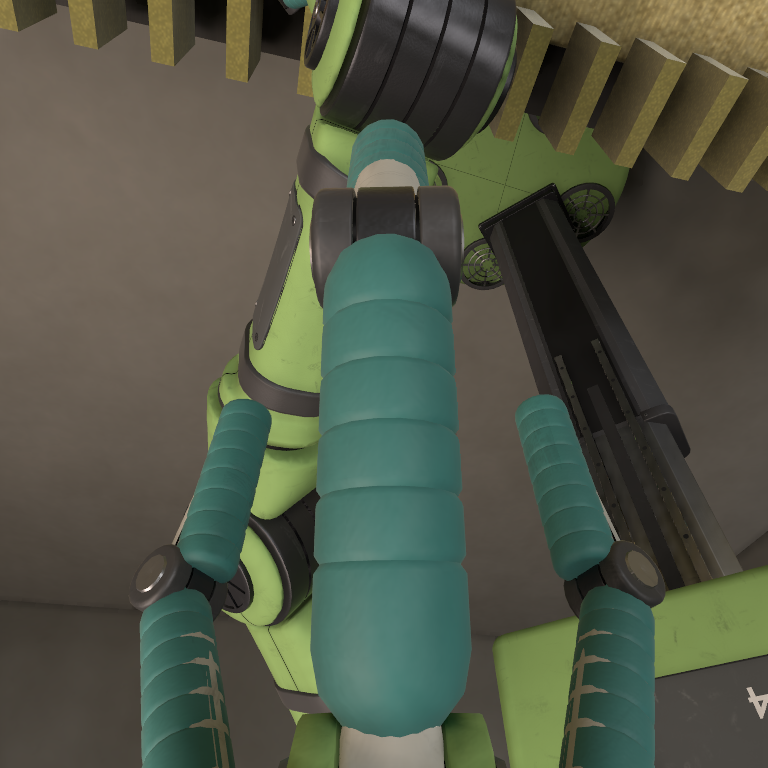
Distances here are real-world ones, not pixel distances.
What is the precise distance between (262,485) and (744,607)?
0.319 metres

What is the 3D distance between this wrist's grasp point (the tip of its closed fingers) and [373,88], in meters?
0.111

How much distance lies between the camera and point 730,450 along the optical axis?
2.126 metres

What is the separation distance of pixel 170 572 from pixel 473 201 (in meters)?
1.155

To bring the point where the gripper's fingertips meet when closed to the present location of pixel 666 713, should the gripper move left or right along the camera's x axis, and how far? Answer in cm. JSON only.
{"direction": "right", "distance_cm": 17.5}

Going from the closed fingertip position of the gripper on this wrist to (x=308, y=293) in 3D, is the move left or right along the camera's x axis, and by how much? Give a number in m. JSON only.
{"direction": "left", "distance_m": 0.034}

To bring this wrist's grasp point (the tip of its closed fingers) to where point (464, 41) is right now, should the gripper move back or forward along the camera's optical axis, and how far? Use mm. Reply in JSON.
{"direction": "forward", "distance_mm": 51}

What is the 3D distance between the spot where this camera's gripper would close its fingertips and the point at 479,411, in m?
1.852

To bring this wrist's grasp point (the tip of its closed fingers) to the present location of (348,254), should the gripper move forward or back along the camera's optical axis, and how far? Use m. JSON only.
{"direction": "back", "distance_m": 0.076}

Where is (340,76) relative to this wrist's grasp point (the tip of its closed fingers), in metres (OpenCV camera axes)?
(-0.017, -0.102, 0.059)

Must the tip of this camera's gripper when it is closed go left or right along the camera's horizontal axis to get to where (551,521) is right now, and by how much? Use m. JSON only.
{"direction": "right", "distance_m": 0.035}

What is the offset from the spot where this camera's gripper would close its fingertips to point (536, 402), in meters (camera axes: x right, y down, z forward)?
(0.038, 0.010, 0.013)

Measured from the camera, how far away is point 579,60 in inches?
17.09

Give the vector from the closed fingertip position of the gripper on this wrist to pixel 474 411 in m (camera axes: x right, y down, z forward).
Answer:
(0.317, 0.102, 1.818)

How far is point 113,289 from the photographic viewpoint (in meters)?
1.577

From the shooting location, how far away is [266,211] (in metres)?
1.424

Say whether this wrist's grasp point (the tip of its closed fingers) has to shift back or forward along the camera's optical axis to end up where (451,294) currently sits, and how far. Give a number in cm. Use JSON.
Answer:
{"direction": "back", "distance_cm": 7.2}

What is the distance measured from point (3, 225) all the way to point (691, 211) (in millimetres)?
1790

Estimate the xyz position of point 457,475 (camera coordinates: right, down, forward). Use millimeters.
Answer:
(7, 8, 50)

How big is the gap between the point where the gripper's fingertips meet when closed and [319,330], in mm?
123
